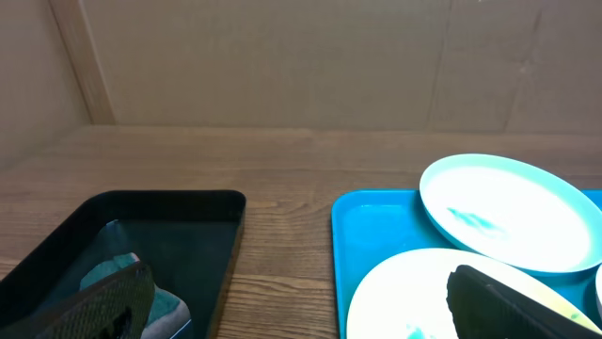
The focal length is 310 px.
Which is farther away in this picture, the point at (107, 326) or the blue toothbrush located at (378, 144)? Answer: can't see any blue toothbrush
How far do you reckon the point at (301, 271) is from the tray located at (362, 246)? (Unit: centimeters) Answer: 7.3 cm
Compute the depth of the light blue plate located at (498, 212) in camera coordinates. (Unit: centimeters) Answer: 36.0 cm
